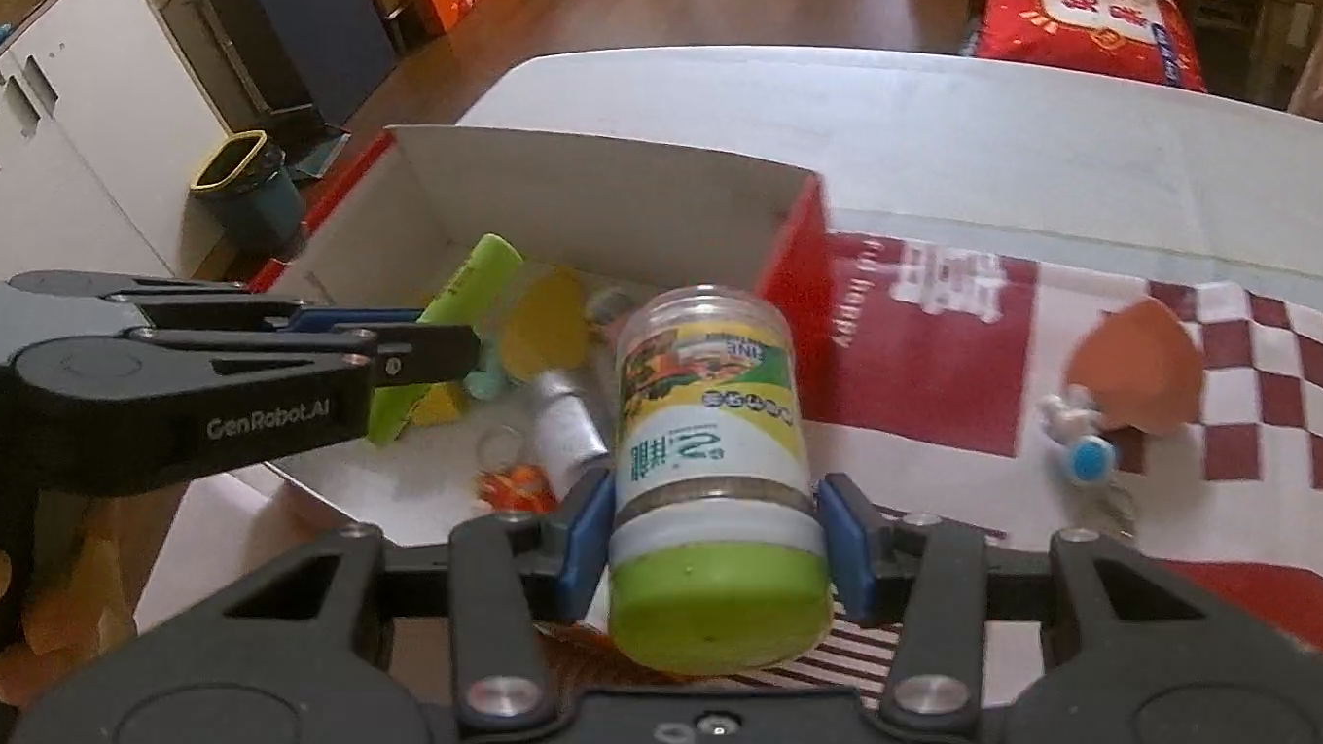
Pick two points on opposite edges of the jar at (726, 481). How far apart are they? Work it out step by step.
Physical span ≈ 3.5 cm
Endpoints: (615, 484), (810, 480)
Span in pixels = √((810 - 615)² + (484 - 480)²) = 195 px
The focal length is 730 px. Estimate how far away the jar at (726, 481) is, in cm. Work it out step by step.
Distance = focal length · physical span / span in pixels = 730 · 3.5 / 195 = 13.1 cm
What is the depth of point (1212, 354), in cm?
32.3
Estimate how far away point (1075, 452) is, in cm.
29.7
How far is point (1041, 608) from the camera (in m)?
0.09
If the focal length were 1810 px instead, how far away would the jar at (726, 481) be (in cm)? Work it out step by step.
Distance = focal length · physical span / span in pixels = 1810 · 3.5 / 195 = 32.5 cm
